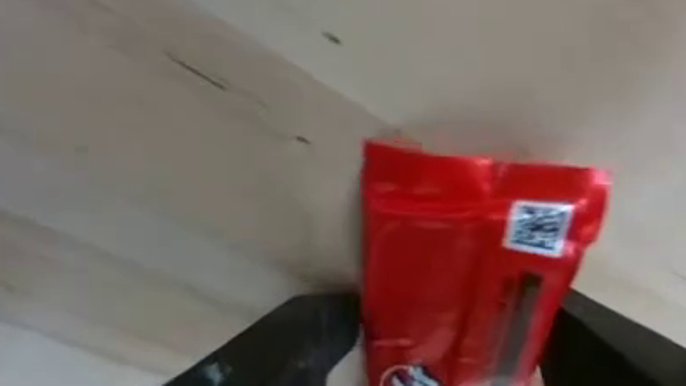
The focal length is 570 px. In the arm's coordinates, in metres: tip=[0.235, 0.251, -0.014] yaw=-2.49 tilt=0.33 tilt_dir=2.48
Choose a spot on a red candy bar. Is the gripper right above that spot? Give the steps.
Red candy bar: at (469, 334)
Spot straight below the gripper: (445, 313)
Gap right in the image ≈ 0.000 m
Gap up in the image ≈ 0.012 m (measured parallel to the ground, though from here the point appears below the landing spot)
Image right, in the arm's axes = (cos(yaw), sin(yaw)) = (cos(-2.49), sin(-2.49)) = (-0.795, -0.606)
Image up, in the arm's axes = (-sin(yaw), cos(yaw)) = (0.606, -0.795)
Move = gap right · image right + gap up · image up = 0.000 · (-0.795, -0.606) + 0.012 · (0.606, -0.795) = (0.007, -0.010) m
Goal = tip + move = (0.235, 0.251) + (0.007, -0.010) = (0.242, 0.241) m
Length of the move = √(0.007² + (-0.010)²) = 0.012 m
Lined up (within 0.02 m)? 0.012 < 0.02, so yes
